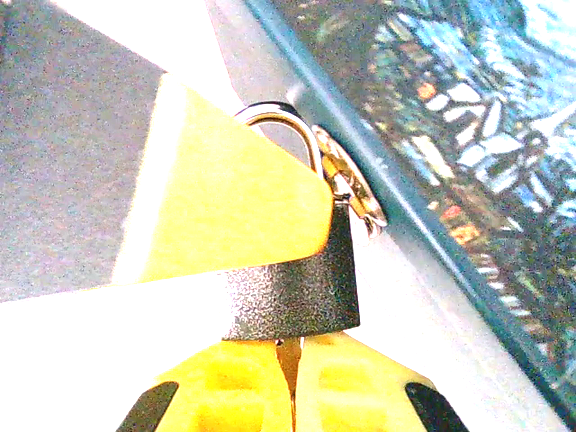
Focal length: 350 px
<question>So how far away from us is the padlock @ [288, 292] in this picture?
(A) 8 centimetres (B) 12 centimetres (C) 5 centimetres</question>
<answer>A</answer>
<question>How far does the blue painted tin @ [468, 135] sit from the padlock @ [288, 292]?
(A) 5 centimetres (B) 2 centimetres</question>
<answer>A</answer>
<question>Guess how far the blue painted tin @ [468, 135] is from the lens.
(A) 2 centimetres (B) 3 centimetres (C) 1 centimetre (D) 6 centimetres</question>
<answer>D</answer>
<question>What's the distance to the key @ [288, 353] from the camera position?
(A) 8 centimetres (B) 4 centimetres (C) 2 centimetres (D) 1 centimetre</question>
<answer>A</answer>
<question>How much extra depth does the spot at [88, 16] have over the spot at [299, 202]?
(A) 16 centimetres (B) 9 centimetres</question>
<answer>A</answer>
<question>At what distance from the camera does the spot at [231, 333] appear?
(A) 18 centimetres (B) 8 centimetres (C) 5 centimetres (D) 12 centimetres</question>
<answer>B</answer>
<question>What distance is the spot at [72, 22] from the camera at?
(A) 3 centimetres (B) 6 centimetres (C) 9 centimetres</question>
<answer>B</answer>
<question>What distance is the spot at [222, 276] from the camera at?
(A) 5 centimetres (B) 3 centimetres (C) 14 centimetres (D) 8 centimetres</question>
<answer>D</answer>
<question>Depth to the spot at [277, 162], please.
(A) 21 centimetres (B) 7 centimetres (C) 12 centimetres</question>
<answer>B</answer>
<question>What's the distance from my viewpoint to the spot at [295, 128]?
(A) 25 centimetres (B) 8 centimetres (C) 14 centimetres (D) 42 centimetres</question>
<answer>B</answer>
